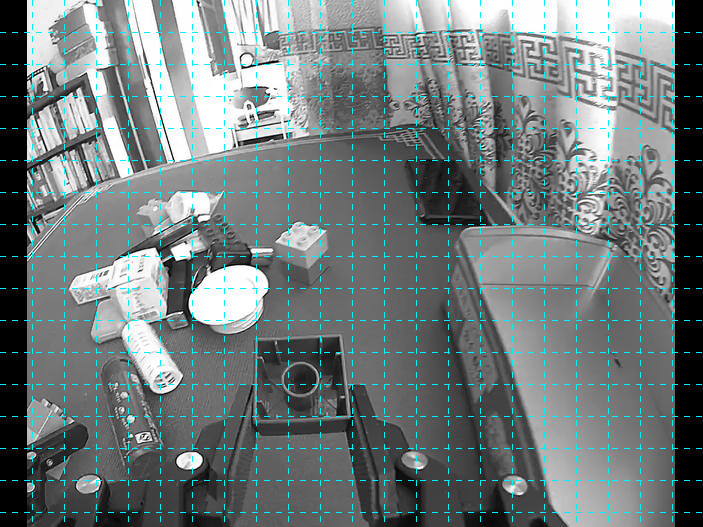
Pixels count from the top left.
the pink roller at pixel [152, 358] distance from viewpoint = 21.0 centimetres
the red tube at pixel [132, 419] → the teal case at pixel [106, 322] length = 13.3 centimetres
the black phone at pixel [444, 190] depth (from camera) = 41.1 centimetres
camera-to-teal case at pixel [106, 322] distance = 25.3 centimetres
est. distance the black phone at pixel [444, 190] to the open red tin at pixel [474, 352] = 26.4 centimetres
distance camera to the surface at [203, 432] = 8.4 centimetres
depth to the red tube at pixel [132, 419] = 16.4 centimetres
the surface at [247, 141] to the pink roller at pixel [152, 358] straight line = 357.1 centimetres
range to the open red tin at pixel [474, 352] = 19.2 centimetres
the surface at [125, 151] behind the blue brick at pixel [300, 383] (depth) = 110.5 centimetres
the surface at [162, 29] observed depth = 166.8 centimetres
